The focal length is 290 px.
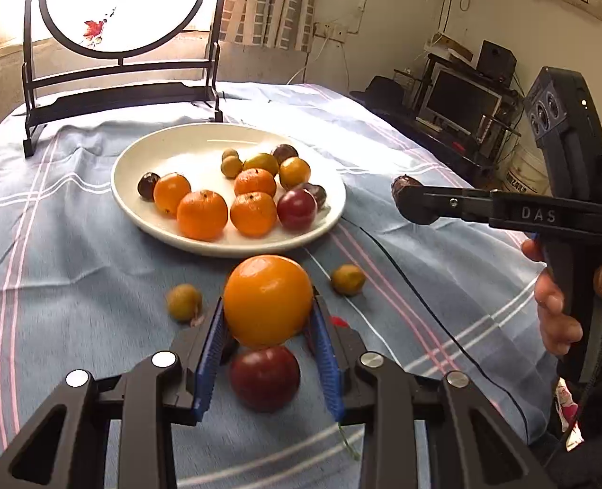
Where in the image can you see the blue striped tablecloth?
(10, 278)

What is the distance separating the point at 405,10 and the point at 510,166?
1040 mm

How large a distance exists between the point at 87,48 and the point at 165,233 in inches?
15.31

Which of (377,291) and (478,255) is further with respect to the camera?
(478,255)

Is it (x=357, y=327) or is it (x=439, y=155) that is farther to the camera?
(x=439, y=155)

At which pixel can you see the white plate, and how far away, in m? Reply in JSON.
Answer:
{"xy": [138, 202], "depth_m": 0.254}

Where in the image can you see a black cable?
(425,305)

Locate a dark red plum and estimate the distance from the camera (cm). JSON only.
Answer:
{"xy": [265, 377], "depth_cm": 15.0}

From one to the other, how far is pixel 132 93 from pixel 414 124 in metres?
1.168

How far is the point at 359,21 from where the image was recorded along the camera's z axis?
1166 mm

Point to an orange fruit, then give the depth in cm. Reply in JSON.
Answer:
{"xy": [268, 299], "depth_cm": 10.3}

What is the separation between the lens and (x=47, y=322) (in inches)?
5.88

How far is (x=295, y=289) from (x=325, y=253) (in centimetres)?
18.3

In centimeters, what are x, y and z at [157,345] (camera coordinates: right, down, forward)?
(-9.5, 7.0, 17.1)

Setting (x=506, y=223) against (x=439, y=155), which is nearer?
(x=506, y=223)

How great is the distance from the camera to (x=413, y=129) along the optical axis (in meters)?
1.155

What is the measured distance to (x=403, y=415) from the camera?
58 mm

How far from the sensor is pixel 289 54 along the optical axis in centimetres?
113.6

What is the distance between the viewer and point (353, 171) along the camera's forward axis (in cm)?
44.9

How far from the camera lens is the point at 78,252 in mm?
193

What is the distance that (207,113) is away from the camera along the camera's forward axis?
50.8cm

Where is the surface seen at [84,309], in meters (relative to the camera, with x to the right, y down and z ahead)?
(-0.159, 0.051, 0.170)
